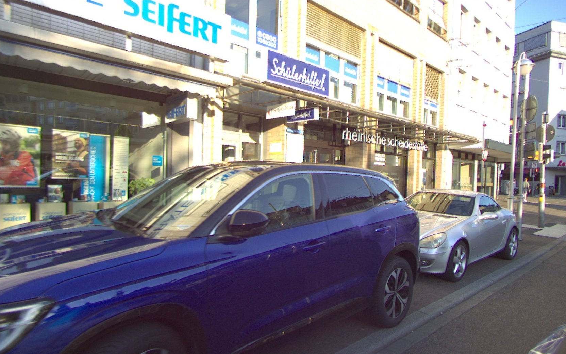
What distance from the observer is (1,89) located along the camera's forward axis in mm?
6499

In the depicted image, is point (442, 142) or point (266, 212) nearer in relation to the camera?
point (266, 212)

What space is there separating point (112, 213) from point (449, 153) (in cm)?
1682

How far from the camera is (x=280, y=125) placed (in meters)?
9.42

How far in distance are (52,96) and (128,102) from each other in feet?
4.78

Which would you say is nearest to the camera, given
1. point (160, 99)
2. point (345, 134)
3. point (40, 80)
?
point (40, 80)

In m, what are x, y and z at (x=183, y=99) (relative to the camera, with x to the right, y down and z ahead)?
(-1.86, -1.39, 6.29)

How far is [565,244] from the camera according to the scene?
8.48 m

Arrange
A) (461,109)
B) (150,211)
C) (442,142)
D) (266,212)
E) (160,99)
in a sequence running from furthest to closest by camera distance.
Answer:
1. (461,109)
2. (442,142)
3. (160,99)
4. (266,212)
5. (150,211)

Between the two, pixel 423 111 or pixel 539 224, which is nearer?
pixel 539 224

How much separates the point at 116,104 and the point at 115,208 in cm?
585

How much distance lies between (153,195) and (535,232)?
10810 mm

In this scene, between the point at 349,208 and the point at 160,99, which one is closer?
the point at 349,208

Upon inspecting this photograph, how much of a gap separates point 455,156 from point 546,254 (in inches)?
449

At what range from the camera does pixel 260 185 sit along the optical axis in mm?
2435

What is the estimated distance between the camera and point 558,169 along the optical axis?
4108cm

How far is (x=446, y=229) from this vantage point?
16.7 ft

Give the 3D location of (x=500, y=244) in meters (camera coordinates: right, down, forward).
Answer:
(3.94, 1.19, 6.27)

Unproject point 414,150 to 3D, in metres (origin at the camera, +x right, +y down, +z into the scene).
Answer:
(5.52, -1.04, 14.42)

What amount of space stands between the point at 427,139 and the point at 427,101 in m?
1.62

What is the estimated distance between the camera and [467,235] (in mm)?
5264

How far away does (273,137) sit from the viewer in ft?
31.6

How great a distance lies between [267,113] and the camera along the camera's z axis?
826 centimetres
